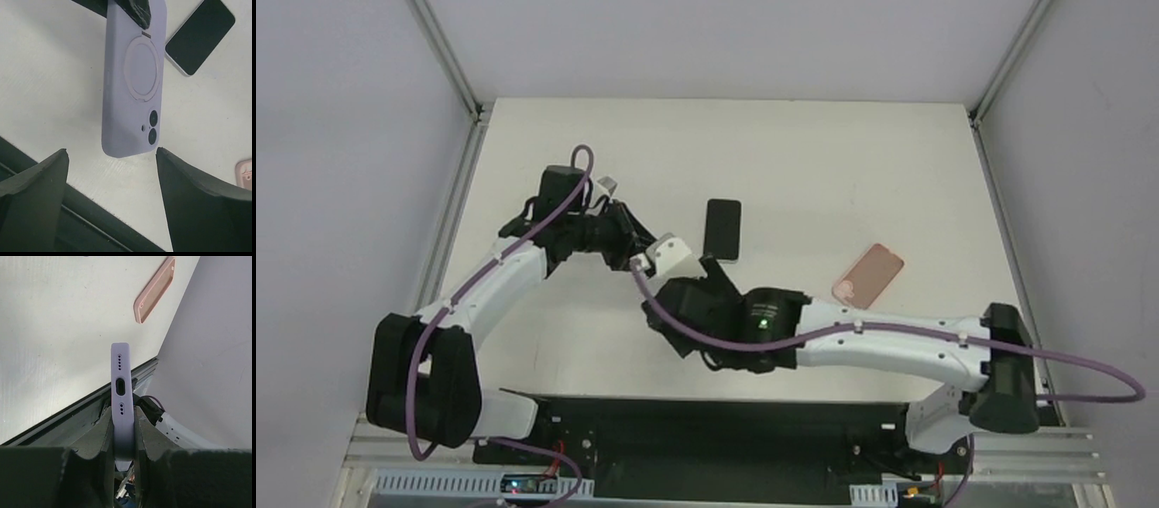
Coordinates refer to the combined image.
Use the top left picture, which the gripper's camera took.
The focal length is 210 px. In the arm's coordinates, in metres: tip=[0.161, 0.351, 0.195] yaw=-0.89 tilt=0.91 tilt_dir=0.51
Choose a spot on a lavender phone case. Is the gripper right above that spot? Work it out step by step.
Lavender phone case: pixel (131, 79)
Where the gripper would land: (108, 151)
Offset right in the picture ≈ 0.021 m
Offset up in the picture ≈ 0.060 m
Picture right, in the arm's axes = (cos(yaw), sin(yaw)) = (cos(-0.89), sin(-0.89)) = (0.629, -0.777)
Picture up, in the arm's axes = (-sin(yaw), cos(yaw)) = (0.777, 0.629)
Move = offset right × picture right + offset up × picture up = 0.021 × (0.629, -0.777) + 0.060 × (0.777, 0.629) = (0.060, 0.021) m
Target = tip + move = (0.161, 0.351) + (0.060, 0.021) = (0.221, 0.372) m
Distance to move = √(0.060² + 0.021²) = 0.064 m
Lined up (within 0.02 m)? 0.064 ≥ 0.02, so no
